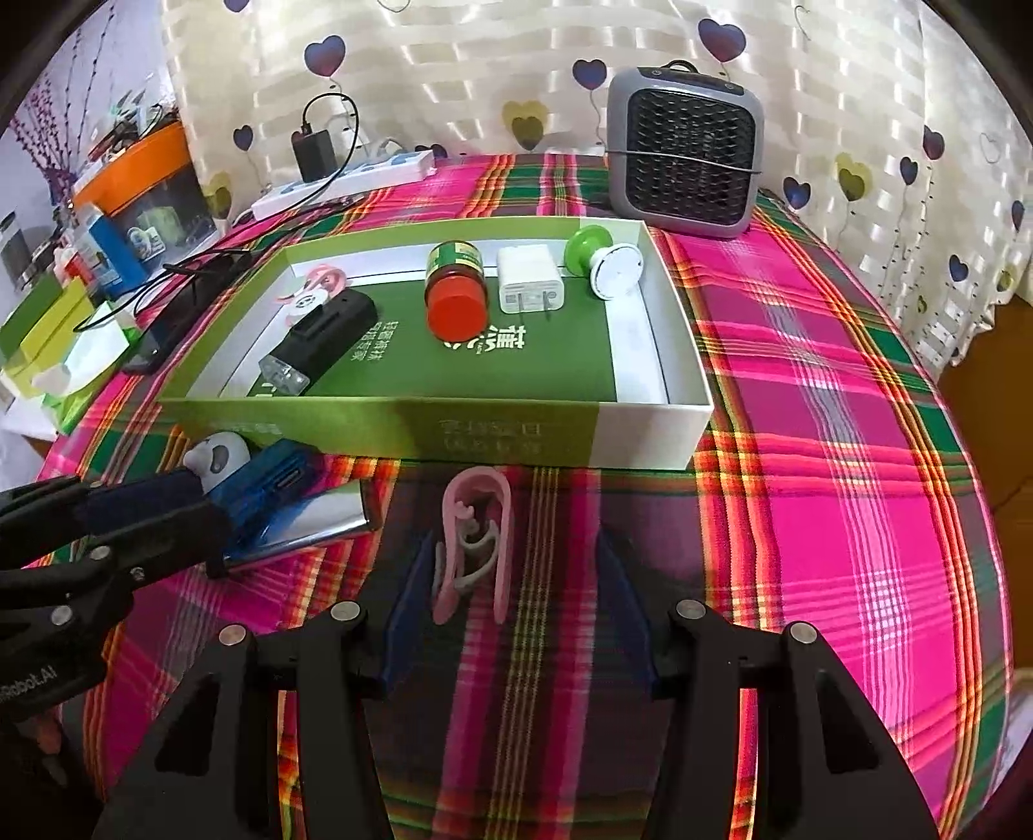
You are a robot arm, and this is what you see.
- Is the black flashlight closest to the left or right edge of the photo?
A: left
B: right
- A
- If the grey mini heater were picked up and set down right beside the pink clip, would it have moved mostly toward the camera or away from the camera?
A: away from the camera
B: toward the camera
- B
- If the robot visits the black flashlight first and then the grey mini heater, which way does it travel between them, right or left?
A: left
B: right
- B
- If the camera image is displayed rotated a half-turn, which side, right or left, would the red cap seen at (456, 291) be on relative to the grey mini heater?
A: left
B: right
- B
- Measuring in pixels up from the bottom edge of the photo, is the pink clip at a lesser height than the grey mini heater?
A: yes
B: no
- A
